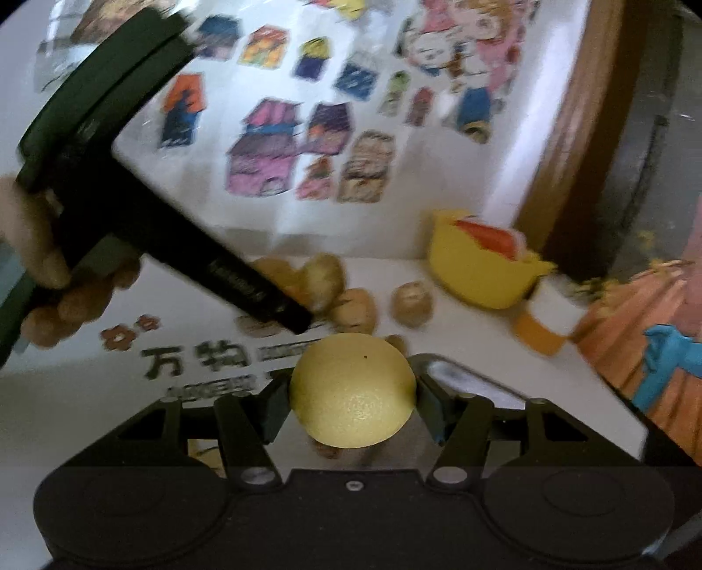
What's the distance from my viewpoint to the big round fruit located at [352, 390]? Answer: 11.7 cm
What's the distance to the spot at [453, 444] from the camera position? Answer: 6.8 cm
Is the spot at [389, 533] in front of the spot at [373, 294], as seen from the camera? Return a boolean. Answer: True
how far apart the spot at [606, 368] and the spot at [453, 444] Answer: 82.0 cm
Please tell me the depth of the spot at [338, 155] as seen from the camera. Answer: 35.9 cm
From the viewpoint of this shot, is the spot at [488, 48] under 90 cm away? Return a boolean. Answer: True
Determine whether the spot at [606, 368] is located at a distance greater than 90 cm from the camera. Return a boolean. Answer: False
